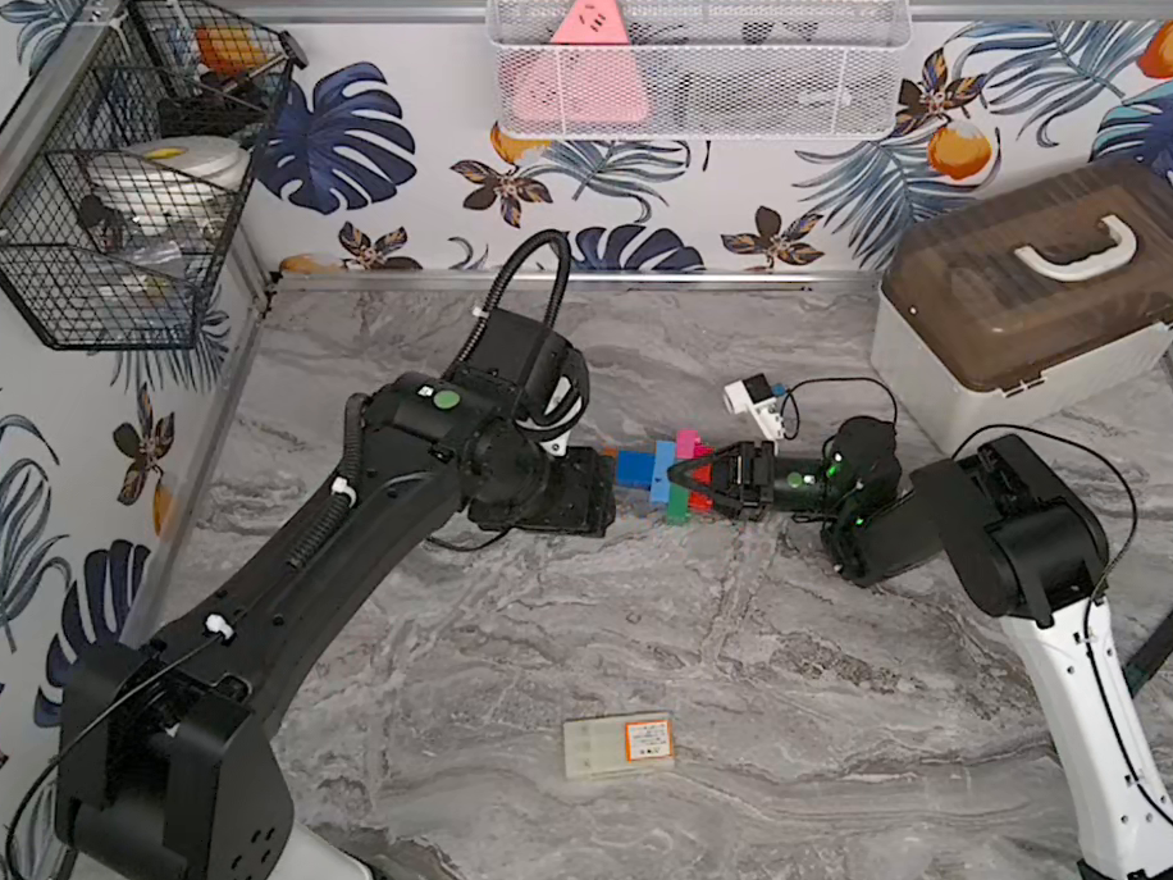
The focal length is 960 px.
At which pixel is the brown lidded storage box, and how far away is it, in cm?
(1105, 256), 96.7 cm
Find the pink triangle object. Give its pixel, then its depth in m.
(588, 73), 0.919 m
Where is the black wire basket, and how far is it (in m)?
(104, 211), 0.852 m
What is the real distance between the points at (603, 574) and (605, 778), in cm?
20.4
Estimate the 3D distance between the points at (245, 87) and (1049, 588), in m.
0.860
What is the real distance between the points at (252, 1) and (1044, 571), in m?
0.894
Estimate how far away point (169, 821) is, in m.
0.430
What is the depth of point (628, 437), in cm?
110.0
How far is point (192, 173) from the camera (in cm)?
81.9
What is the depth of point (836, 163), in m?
1.141
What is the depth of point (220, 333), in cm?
119.2
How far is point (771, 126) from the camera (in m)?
0.930
